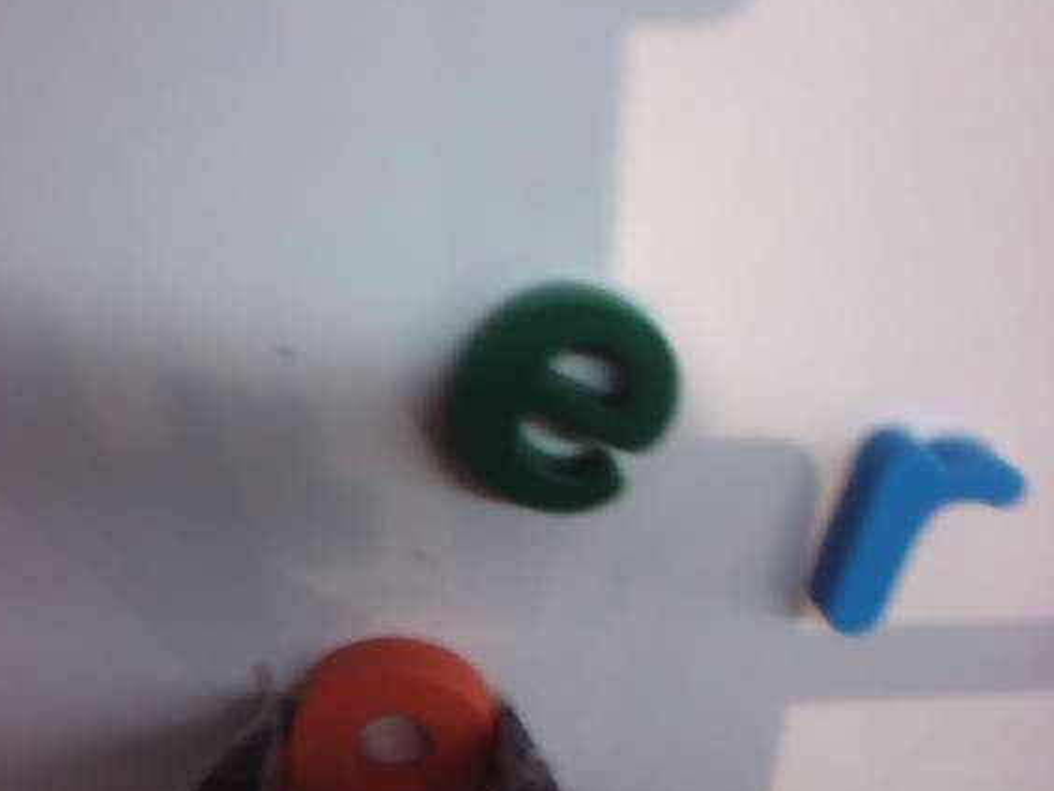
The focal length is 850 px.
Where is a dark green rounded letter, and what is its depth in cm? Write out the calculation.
Pixel: (507, 386)
Edges: (489, 489), (627, 303)
Apparent span = sqrt((627 - 489)**2 + (489 - 303)**2) = 232 px
Real span ~ 2.2 cm
Depth = focal length * real span / apparent span = 850 * 2.2 / 232 = 8.1 cm
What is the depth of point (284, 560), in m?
0.09
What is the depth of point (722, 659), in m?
0.10
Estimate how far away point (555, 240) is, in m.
0.08
